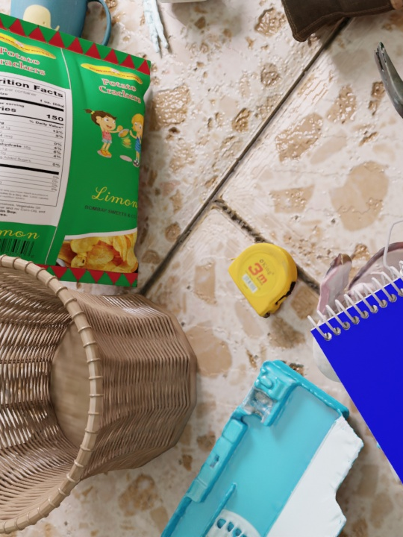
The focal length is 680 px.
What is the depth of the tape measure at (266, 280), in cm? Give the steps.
Edges: (244, 249), (283, 302)
Actual size ~ 6.4 cm
Size in the image = sqrt((283 - 244)**2 + (302 - 249)**2) = 66 px
Distance = focal length * actual size / size in the image = 680 * 6.4 / 66 = 65.9 cm
